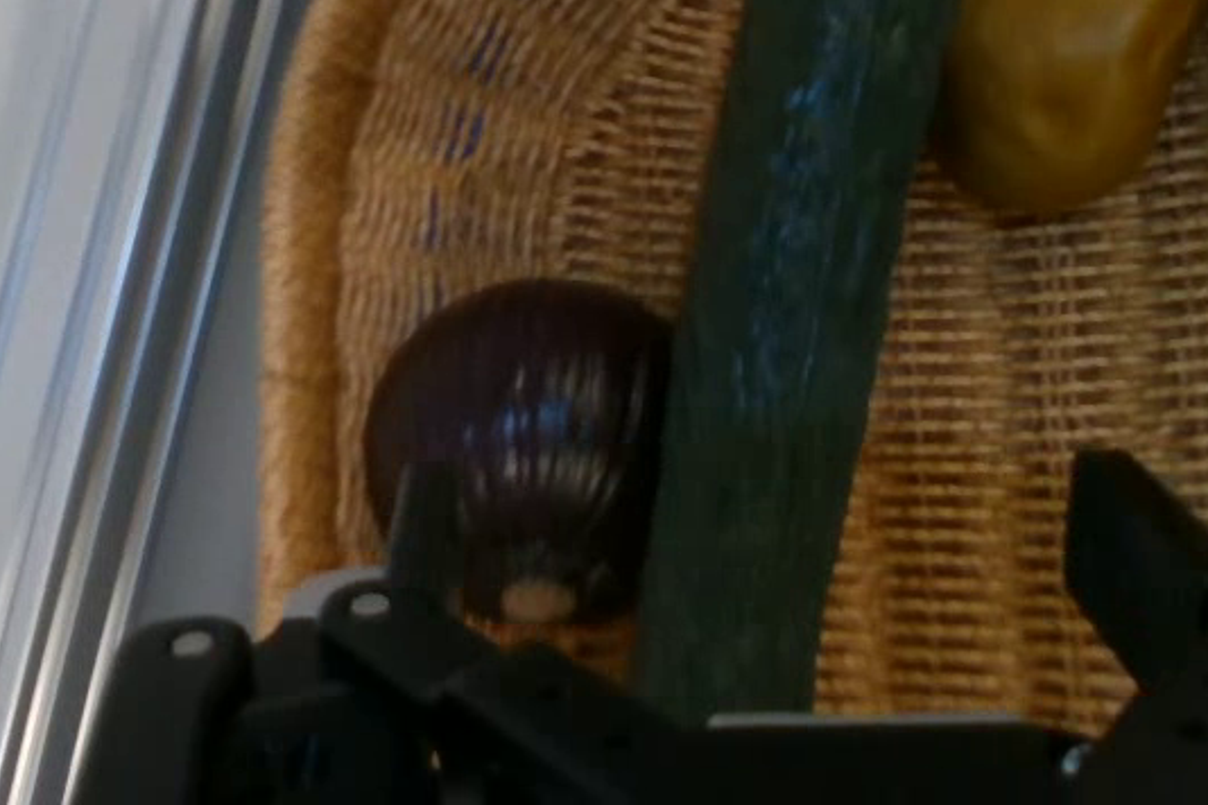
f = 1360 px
Which way, left or right in the image, would the long dark green cucumber be shoved if the dark purple onion were pushed straight into it?
a. left b. right
-> b
Which way should I push the dark purple onion to get it closer to the long dark green cucumber: right or left, from the camera's view?
a. right b. left
-> a
